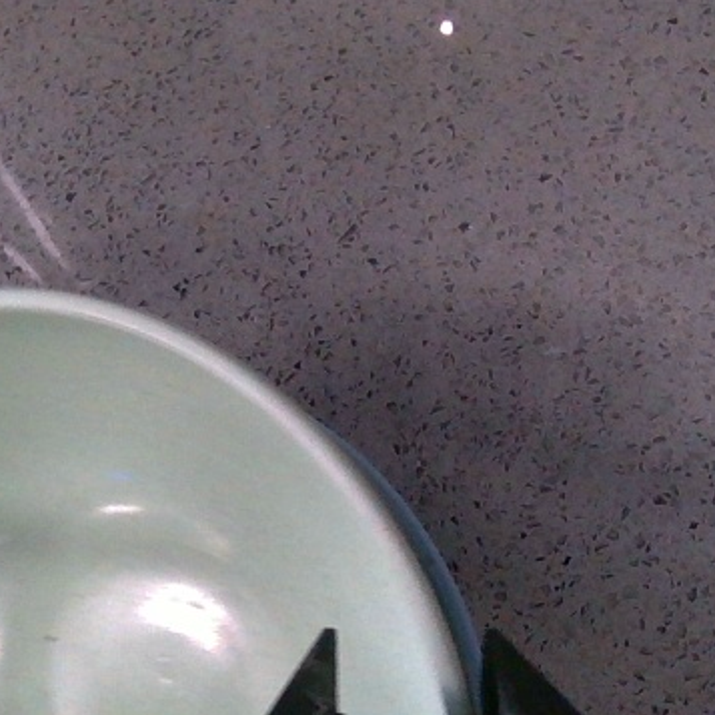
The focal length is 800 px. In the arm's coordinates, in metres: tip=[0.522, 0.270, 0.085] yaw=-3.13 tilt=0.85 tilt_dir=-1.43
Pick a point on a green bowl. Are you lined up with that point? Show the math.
Green bowl: at (19, 551)
Spot straight below the gripper: (387, 649)
Error right in the image ≈ -0.074 m
Error up in the image ≈ 0.023 m
Image right, in the arm's axes = (cos(yaw), sin(yaw)) = (cos(-3.13), sin(-3.13)) = (-1.000, -0.012)
Image up, in the arm's axes = (-sin(yaw), cos(yaw)) = (0.012, -1.000)
Move = error right * image right + error up * image up = -0.074 * (-1.000, -0.012) + 0.023 * (0.012, -1.000) = (0.074, -0.022) m
New position = tip + move = (0.522, 0.270) + (0.074, -0.022) = (0.596, 0.248) m
Length of the move = sqrt(0.074^2 + (-0.022)^2) = 0.077 m
Lined up (within 0.02 m)? 0.077 >= 0.02, so no
